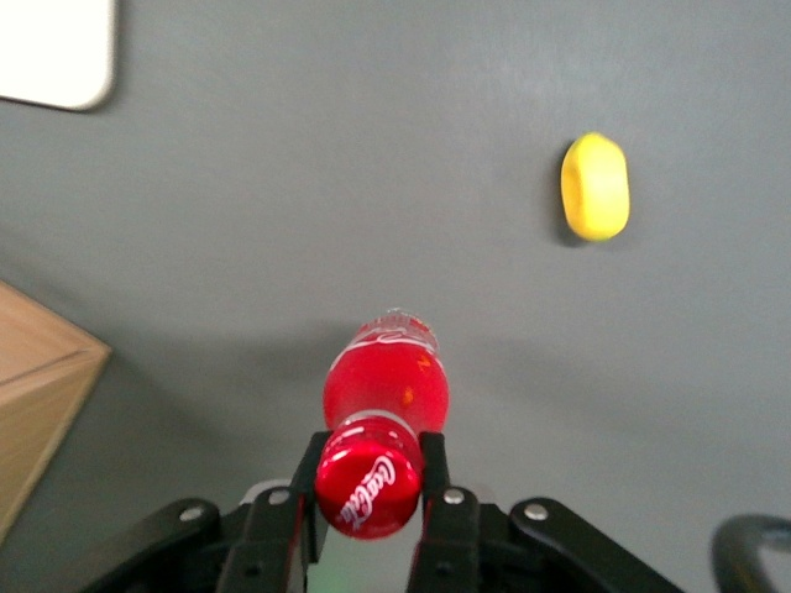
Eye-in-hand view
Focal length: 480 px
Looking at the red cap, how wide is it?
approximately 0.027 m

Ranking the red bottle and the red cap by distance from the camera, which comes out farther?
the red bottle

